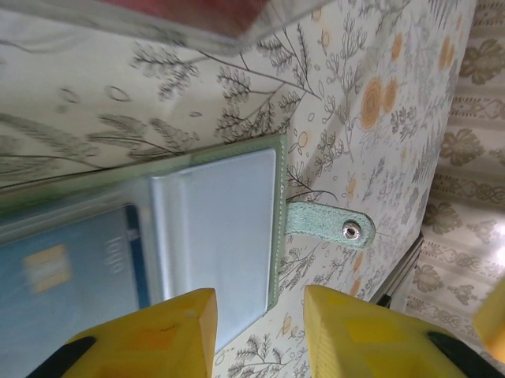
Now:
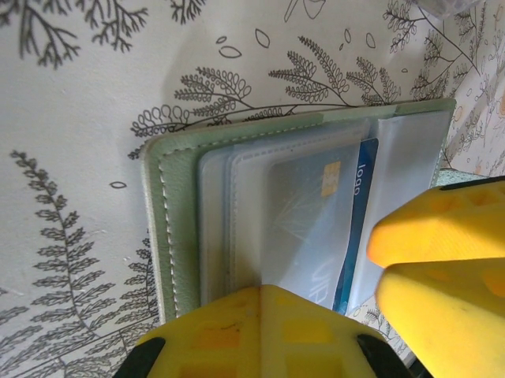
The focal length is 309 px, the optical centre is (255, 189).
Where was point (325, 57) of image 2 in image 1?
[34, 126]
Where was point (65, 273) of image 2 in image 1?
out of view
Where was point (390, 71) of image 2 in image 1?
[169, 119]
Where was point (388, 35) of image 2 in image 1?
[150, 83]
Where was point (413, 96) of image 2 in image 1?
[222, 137]
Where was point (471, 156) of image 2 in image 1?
[338, 173]
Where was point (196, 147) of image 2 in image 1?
out of view
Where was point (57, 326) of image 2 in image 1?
out of view
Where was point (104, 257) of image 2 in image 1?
out of view
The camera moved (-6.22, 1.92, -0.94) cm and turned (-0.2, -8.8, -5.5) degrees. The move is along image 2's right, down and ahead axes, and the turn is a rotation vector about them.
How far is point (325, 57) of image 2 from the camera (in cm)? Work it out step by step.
Same point in image 1: (34, 126)
Lens distortion: small
Without the rotation = (34, 126) rotated by (0.2, 8.8, 5.5) degrees = (105, 114)
Shift in x = 105 - 325 = -220 px
Pixels from centre = 105 - 255 = -150 px
Depth = (focal length × move right - pixels from centre × move ahead) / shift = (309 × (-6.22) - (-150) × (-0.94)) / (-220) = (-1921.98 - 141) / (-220) = -2062.98 / (-220) = 9.4 cm
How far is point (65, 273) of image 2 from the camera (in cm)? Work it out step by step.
Same point in image 1: out of view, so can't triangulate
Estimated depth ≈ 6.5 cm
